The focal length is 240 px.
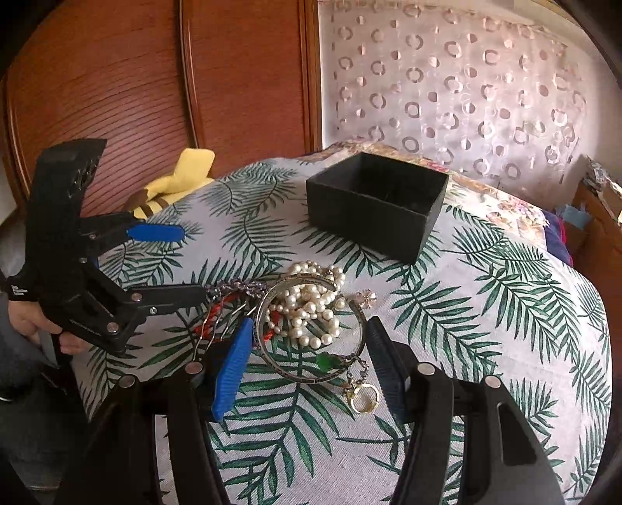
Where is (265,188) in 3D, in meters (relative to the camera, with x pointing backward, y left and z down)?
(-0.359, 0.070, -0.115)

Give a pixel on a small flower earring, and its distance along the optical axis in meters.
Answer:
(367, 297), 0.181 meters

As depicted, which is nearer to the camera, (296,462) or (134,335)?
(296,462)

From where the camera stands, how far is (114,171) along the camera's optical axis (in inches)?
22.59

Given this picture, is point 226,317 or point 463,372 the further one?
point 226,317

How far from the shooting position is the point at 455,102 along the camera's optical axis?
128.5cm

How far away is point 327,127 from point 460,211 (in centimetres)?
222.7

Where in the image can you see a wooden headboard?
[117, 78]

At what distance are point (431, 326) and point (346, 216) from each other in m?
0.13

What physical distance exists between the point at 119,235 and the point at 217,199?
0.652 feet

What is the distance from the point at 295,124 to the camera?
1.17 meters

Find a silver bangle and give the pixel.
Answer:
(272, 354)

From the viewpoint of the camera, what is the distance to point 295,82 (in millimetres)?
1016

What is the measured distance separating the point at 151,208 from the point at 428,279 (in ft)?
2.08

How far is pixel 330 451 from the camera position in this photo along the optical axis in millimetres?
108

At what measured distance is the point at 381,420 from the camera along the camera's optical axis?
119mm

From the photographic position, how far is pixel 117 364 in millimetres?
145

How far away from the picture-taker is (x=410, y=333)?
164mm

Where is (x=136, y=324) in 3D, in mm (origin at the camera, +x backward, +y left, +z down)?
(-107, 99, 35)

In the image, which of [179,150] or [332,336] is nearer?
[332,336]
